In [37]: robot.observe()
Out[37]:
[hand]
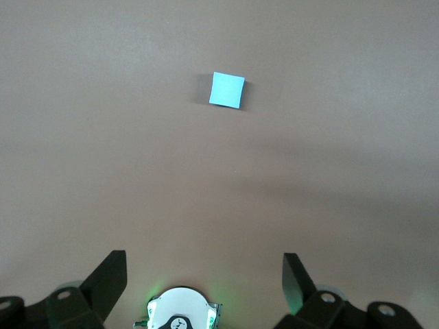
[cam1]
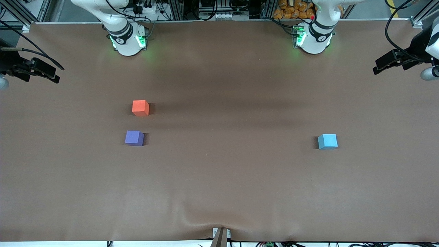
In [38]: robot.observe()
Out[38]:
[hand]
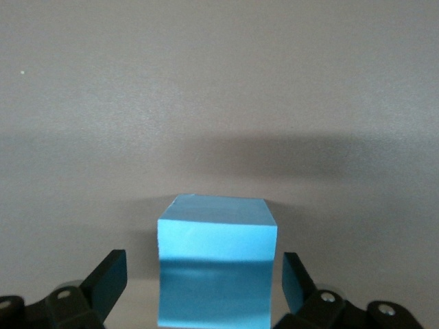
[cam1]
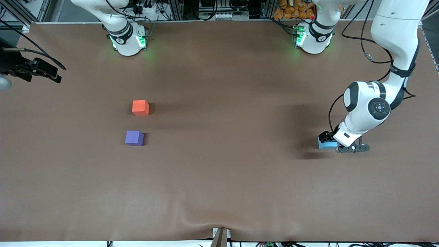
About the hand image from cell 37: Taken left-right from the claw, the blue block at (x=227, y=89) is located 22 mm to the right.
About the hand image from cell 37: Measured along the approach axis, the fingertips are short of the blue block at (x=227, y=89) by 369 mm.
